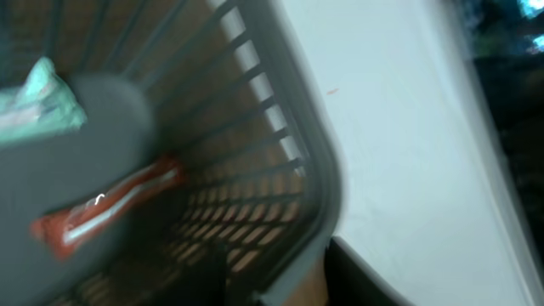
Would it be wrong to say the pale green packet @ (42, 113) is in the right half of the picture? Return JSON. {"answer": "yes"}
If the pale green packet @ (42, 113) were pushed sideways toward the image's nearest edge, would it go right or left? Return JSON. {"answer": "left"}
